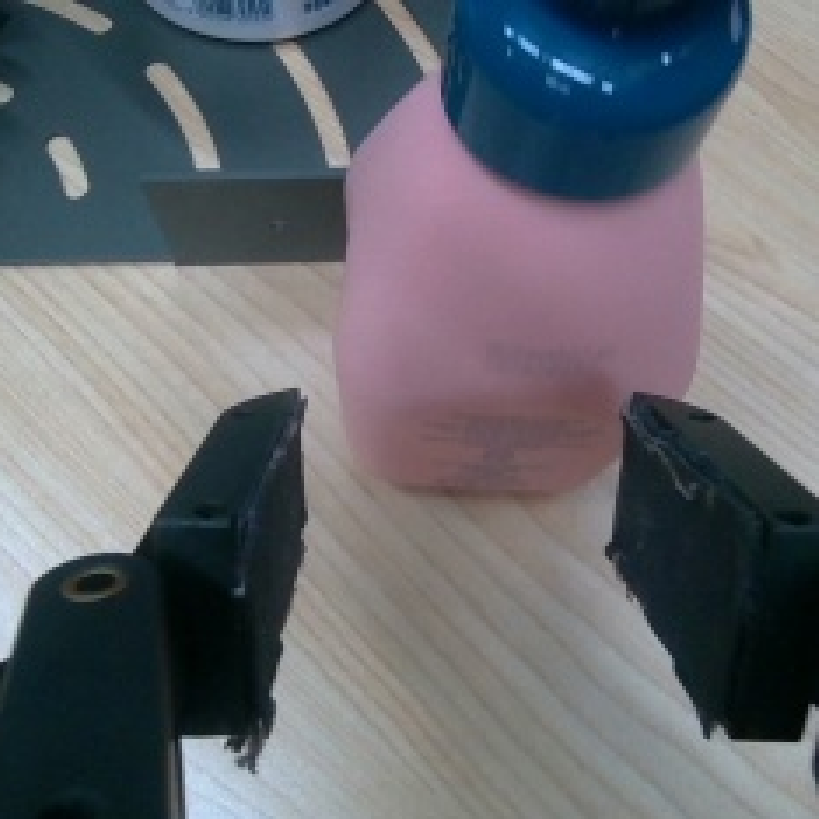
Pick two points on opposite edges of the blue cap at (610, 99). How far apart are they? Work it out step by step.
Real size ≈ 3.5 cm
Endpoints: (446, 99), (722, 99)
Size in pixels = 722 - 446 = 276 px
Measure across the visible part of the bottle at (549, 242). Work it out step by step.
Real size ≈ 5.8 cm
Endpoints: (351, 228), (700, 253)
Size in pixels = sqrt((700 - 351)^2 + (253 - 228)^2) = 350 px
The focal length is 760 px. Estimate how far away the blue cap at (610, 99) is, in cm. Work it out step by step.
Distance = focal length * real size / size in pixels = 760 * 3.5 / 276 = 9.6 cm
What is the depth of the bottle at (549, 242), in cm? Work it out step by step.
Distance = focal length * real size / size in pixels = 760 * 5.8 / 350 = 12.6 cm
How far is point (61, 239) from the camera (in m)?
0.222
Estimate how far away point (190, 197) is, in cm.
19.3
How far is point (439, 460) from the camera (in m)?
0.167
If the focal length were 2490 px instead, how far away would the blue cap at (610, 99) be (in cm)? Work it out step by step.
Distance = focal length * real size / size in pixels = 2490 * 3.5 / 276 = 31.6 cm
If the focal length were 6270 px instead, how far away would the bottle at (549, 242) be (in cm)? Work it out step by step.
Distance = focal length * real size / size in pixels = 6270 * 5.8 / 350 = 103.9 cm
